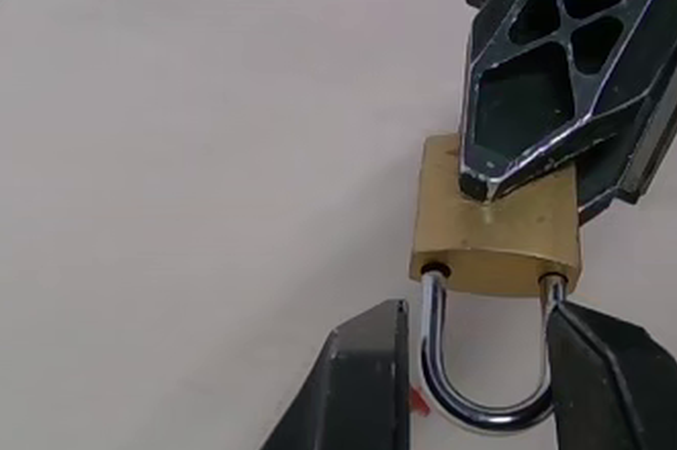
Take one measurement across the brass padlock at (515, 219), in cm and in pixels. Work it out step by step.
Physical size ≈ 2.2 cm
Endpoints: (418, 210), (577, 225)
Size in the image = √((577 − 418)² + (225 − 210)²) = 160 px
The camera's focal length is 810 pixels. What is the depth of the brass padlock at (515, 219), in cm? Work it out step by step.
Depth = focal length × physical size ÷ size in the image = 810 × 2.2 ÷ 160 = 11.1 cm
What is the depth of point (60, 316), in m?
0.247
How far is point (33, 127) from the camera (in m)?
0.302
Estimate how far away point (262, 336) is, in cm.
25.2
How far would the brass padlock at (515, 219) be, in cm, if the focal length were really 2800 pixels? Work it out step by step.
Depth = focal length × physical size ÷ size in the image = 2800 × 2.2 ÷ 160 = 38.5 cm
